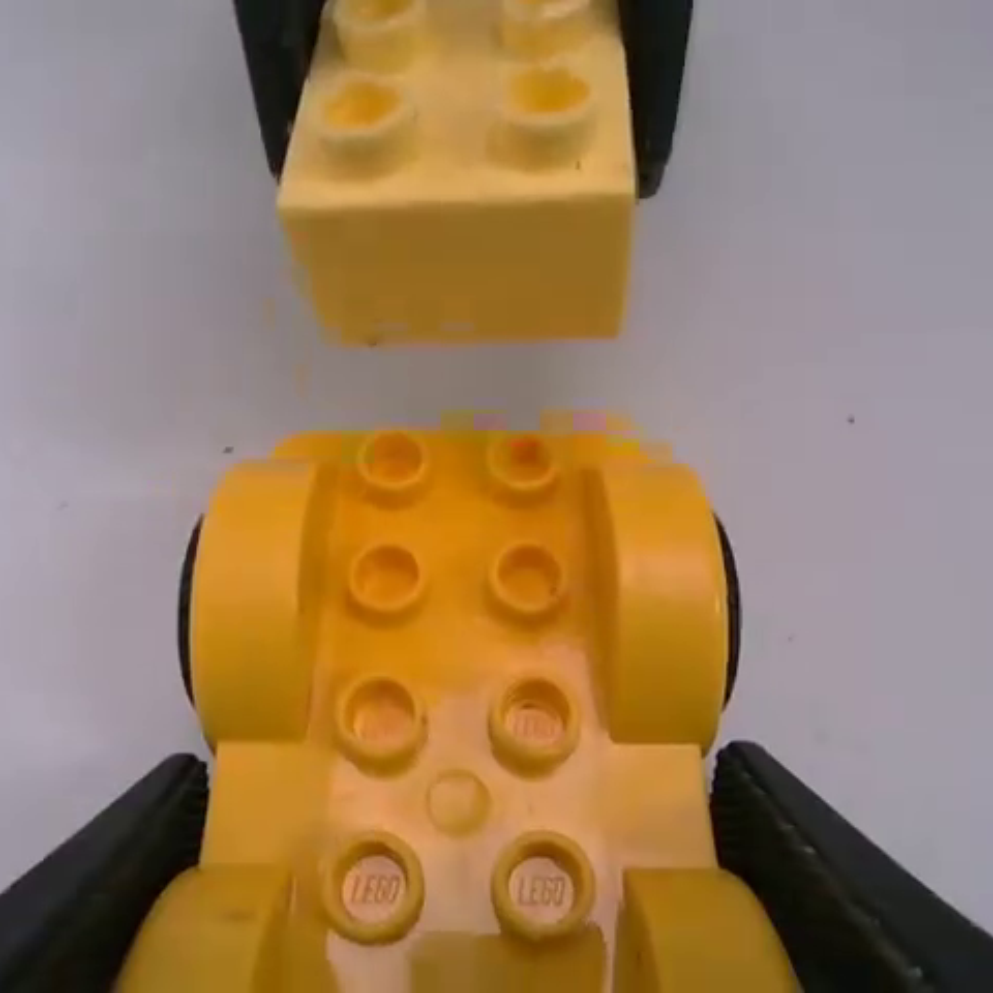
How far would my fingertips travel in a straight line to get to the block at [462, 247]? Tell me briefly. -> 6.2 cm in a straight line.
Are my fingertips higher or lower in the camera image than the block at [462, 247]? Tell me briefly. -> The fingertips are lower in the camera image.
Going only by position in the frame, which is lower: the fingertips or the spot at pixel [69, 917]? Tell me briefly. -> In the frame, the spot at pixel [69, 917] appears lower than the fingertips.
